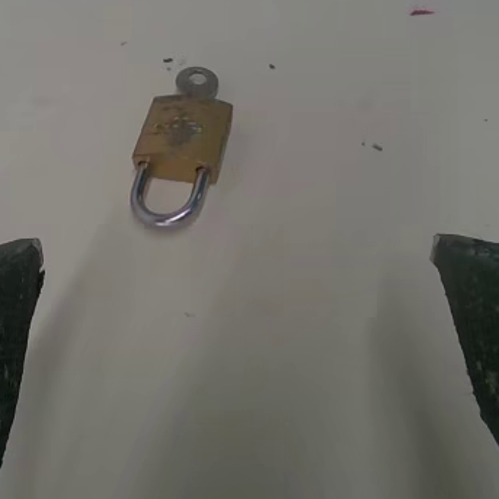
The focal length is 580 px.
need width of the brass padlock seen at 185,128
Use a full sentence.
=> Width-wise, the brass padlock seen at 185,128 comes in at 2.3 cm.
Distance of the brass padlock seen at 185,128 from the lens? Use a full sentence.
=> Looking through the camera, the brass padlock seen at 185,128 is about 15.7 cm away.
